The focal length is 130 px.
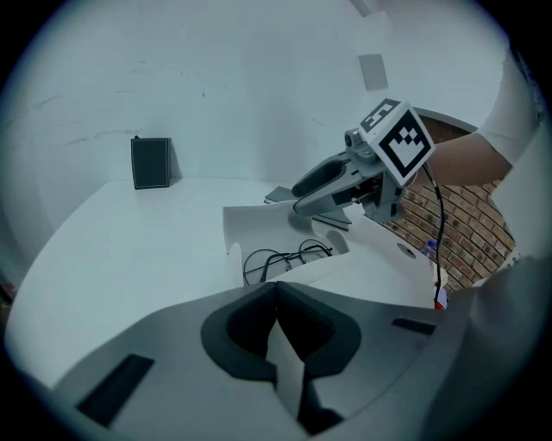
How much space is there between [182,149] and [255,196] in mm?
274

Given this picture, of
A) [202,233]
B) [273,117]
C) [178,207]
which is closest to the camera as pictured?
[202,233]

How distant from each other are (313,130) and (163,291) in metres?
0.700

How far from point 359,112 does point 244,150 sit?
802mm

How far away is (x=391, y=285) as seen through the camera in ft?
0.529

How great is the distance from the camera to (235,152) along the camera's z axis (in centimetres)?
40.6

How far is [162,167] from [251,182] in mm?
282

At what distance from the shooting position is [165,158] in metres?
0.234

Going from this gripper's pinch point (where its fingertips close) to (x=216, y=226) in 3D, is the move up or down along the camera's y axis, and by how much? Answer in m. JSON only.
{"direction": "up", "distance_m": 0.044}

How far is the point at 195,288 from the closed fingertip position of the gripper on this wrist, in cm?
8.6

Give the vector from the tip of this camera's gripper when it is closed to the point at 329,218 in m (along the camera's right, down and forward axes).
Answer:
(0.119, -0.058, 0.186)

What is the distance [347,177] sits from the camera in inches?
5.37

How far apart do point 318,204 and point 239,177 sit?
378mm

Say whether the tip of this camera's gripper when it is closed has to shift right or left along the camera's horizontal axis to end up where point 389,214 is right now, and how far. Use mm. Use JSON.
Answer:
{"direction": "right", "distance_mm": 146}

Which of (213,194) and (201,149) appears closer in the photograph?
(213,194)

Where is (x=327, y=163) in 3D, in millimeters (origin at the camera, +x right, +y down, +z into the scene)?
(84, -95, 198)

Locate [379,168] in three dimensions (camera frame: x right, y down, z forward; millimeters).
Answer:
(106, -54, 110)

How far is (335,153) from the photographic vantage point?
66.1cm

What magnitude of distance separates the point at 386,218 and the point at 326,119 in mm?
623

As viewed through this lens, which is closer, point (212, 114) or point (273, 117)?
point (212, 114)

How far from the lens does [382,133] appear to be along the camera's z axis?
0.087m

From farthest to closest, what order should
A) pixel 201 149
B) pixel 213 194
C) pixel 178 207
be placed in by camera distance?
pixel 201 149 → pixel 213 194 → pixel 178 207

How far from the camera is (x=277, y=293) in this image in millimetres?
98

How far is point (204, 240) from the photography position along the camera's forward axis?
6.34 inches

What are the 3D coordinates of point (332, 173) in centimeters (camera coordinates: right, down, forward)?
(9.4, -7.9, 20.3)

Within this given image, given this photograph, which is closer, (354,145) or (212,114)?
(354,145)

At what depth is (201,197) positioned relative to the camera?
0.866ft
